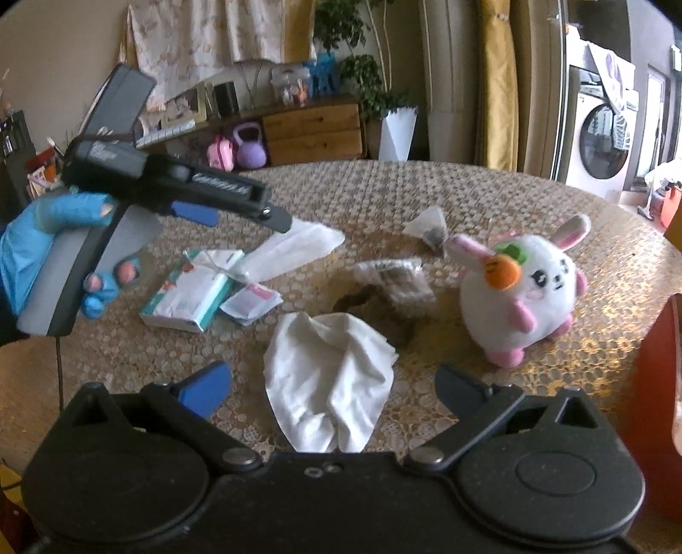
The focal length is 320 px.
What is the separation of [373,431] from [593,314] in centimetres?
25.1

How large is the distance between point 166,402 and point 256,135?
68.53 inches

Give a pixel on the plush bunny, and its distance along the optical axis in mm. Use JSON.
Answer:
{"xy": [519, 289], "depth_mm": 185}

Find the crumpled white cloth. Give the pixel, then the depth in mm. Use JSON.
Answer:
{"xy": [329, 374], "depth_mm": 228}

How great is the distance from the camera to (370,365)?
222mm

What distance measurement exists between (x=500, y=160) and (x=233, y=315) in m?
1.556

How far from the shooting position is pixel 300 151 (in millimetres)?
1561

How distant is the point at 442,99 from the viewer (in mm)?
1379

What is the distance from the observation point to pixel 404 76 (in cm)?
144.4

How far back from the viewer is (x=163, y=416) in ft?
0.223

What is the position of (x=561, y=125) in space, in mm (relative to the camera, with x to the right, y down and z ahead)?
(1095, -801, 1093)

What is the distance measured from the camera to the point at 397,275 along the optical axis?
285 millimetres

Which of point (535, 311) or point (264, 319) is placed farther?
point (264, 319)

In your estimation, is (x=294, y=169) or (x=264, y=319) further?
(x=294, y=169)

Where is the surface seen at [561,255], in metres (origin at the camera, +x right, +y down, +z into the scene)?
(0.169, -0.026, 0.194)

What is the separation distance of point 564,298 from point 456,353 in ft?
0.324

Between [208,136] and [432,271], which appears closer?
[432,271]

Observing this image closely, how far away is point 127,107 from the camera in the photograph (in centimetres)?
13.0

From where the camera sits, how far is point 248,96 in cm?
161.7
